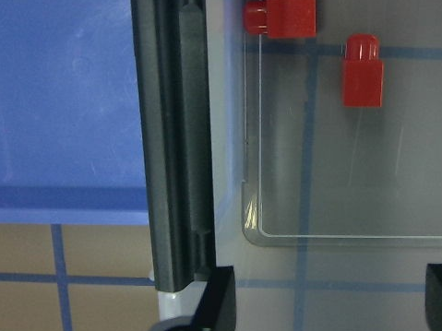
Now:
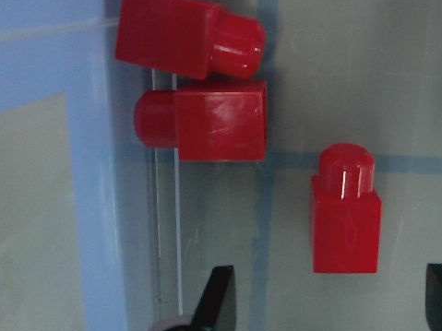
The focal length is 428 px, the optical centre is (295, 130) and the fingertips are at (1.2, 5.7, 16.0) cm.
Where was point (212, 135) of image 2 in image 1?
[287, 22]
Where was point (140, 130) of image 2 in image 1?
[246, 21]
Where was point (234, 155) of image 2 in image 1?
[299, 35]
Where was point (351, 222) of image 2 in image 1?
[365, 73]
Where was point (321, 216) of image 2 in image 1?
[348, 70]
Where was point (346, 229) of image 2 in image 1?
[362, 77]
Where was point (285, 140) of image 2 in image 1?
[325, 37]
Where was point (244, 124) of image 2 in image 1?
[305, 16]
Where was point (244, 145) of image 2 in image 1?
[304, 29]
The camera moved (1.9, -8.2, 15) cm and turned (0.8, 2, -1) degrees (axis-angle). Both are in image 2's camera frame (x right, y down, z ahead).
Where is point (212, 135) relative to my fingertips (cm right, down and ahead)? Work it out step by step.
Same point in image 1: (287, 22)
Lens distortion: small
Without the rotation = (287, 22) rotated by (-0.8, -2, 1) degrees = (274, 28)
Parallax in y = 28 − 135 = -107 px
Pixels from centre = 28 − 130 = -102 px
Depth = (focal length × move down − pixels from centre × move ahead) / parallax = (428 × (-8.2) − (-102) × 15) / (-107) = (-3509.6 − (-1530)) / (-107) = -1979.6 / (-107) = 18.5 cm
Right of the camera = (x − centre x) × depth / focal length = (212 − 295) × 18.5 / 428 = -3.6 cm
Down from the camera = (y − centre y) × depth / focal length = (135 − 130) × 18.5 / 428 = 0.2 cm
From the fingertips = (right, down, depth) − fingertips = (-3.6, 0.2, 18.5) − (1.2, 5.7, 16.0) = (-4.8, -5.5, 2.5) cm
Between the fingers? no
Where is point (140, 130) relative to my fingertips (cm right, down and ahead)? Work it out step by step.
Same point in image 1: (246, 21)
Lens distortion: small
Without the rotation = (246, 21) rotated by (-0.8, -2, 1) degrees = (233, 26)
Parallax in y = 26 − 130 = -104 px
Pixels from centre = 26 − 130 = -104 px
Depth = (focal length × move down − pixels from centre × move ahead) / parallax = (428 × (-8.2) − (-104) × 15) / (-104) = (-3509.6 − (-1560)) / (-104) = -1949.6 / (-104) = 18.7 cm
Right of the camera = (x − centre x) × depth / focal length = (140 − 295) × 18.7 / 428 = -6.8 cm
Down from the camera = (y − centre y) × depth / focal length = (130 − 130) × 18.7 / 428 = 0.0 cm
From the fingertips = (right, down, depth) − fingertips = (-6.8, 0.0, 18.7) − (1.2, 5.7, 16.0) = (-8.0, -5.7, 2.7) cm
Between the fingers? no
